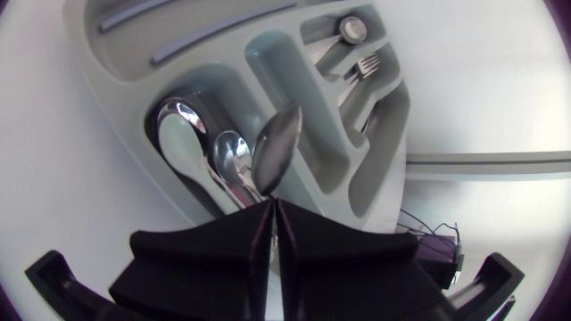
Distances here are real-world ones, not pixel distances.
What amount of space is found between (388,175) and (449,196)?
0.866 m

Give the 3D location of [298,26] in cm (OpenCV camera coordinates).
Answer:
(1.5, -8.9, 12.5)

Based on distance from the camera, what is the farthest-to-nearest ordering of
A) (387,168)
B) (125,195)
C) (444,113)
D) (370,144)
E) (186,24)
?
(444,113) → (370,144) → (387,168) → (186,24) → (125,195)

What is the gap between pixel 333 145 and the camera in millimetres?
163

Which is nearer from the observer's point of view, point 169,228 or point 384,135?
point 169,228

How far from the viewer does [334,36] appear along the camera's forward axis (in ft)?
0.743

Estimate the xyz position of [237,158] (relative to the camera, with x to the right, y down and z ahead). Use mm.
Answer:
(-25, 5, 129)

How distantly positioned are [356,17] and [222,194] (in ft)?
1.006

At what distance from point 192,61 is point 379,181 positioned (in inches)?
8.55

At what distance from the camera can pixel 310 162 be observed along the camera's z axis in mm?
169

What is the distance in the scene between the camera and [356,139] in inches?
7.16

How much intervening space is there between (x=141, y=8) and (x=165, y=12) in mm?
20

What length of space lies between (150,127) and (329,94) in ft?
0.399

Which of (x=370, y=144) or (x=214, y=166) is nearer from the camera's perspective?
(x=214, y=166)

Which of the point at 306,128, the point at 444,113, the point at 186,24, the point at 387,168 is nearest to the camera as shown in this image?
the point at 186,24

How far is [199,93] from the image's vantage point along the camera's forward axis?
11.4 cm

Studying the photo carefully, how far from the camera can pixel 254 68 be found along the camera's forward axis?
142 millimetres

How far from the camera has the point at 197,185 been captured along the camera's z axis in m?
0.108

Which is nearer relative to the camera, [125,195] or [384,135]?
[125,195]

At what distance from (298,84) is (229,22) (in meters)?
0.078

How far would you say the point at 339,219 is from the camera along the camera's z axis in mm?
162

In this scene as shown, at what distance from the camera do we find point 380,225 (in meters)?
0.330

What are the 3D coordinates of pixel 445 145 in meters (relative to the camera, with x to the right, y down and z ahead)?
(0.635, -0.017, 0.571)
